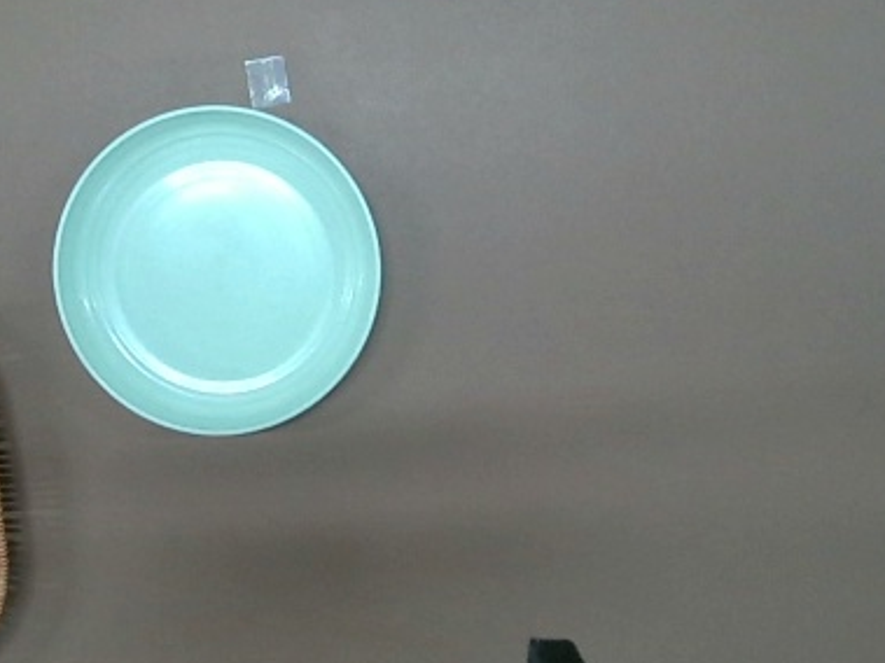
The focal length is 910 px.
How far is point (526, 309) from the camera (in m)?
0.560
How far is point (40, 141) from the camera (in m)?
0.566
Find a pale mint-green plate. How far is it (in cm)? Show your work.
Position in the image: (215, 248)
Opposite edges: (217, 106), (217, 433)
Span in pixels = 433 - 106 = 327 px
Actual span ~ 19.8 cm
Depth = focal length * actual span / span in pixels = 910 * 19.8 / 327 = 55.1 cm
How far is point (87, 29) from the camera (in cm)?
55.9
